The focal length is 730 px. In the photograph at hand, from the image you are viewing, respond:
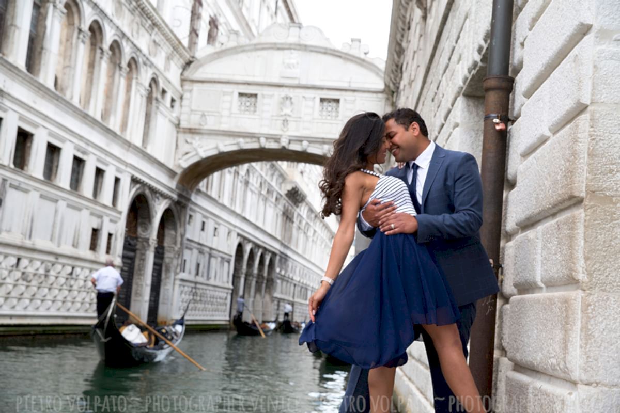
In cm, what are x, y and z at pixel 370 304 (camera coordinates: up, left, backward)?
(-29, -18, -219)

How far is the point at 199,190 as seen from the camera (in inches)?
758

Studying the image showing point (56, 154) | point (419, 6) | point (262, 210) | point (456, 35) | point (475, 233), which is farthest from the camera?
point (262, 210)

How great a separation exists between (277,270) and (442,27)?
84.4ft

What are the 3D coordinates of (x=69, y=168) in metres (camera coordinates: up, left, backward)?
(0.64, 3.99, -12.13)

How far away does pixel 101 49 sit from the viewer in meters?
13.3

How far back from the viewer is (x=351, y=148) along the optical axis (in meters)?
2.45

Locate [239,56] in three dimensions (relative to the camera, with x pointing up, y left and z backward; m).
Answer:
(3.46, 1.62, -16.88)

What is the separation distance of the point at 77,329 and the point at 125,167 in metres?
3.54

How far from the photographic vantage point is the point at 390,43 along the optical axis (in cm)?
1137

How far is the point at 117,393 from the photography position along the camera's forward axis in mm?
6109

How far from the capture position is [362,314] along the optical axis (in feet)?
7.16

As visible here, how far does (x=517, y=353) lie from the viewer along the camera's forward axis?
247 cm

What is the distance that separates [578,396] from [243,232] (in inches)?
887

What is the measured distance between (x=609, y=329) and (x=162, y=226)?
16656 millimetres

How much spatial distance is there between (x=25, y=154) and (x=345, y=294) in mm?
9780

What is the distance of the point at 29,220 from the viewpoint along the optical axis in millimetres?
10961

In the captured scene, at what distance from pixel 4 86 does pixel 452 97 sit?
7.67 metres

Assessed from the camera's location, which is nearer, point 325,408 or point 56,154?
point 325,408

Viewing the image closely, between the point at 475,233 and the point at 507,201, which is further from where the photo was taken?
the point at 507,201

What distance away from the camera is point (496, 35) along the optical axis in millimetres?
3014

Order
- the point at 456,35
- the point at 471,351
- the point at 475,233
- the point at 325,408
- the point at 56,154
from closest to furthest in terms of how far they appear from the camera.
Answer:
the point at 475,233, the point at 471,351, the point at 456,35, the point at 325,408, the point at 56,154

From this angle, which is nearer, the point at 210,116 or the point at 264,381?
the point at 264,381
